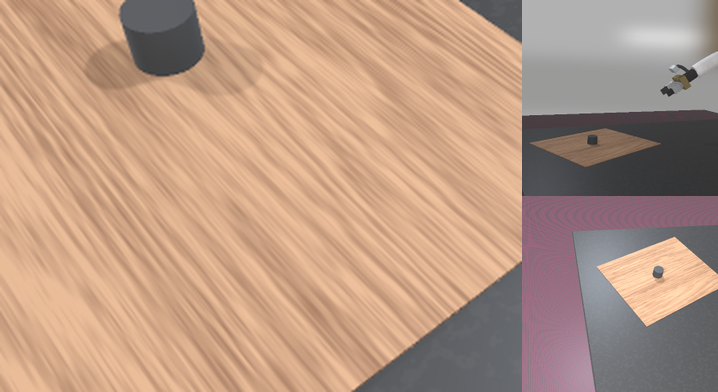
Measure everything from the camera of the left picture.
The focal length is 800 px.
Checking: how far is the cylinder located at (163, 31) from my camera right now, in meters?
Depth: 0.395 meters.
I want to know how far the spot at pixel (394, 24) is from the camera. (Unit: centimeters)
Approximately 42.2 centimeters.
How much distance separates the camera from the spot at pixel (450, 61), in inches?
I'd say 15.7 inches.
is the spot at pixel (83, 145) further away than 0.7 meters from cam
no
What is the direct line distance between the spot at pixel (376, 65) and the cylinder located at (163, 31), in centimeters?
They're about 10.6 centimeters apart.
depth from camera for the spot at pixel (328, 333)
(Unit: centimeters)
The camera is 31.1 centimeters from the spot at pixel (328, 333).
